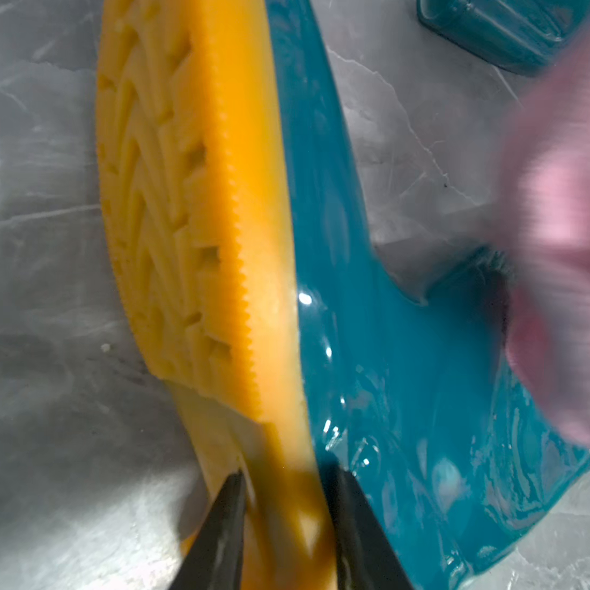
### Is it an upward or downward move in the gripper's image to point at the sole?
Up

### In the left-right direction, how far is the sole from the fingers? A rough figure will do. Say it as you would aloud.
Left: two centimetres

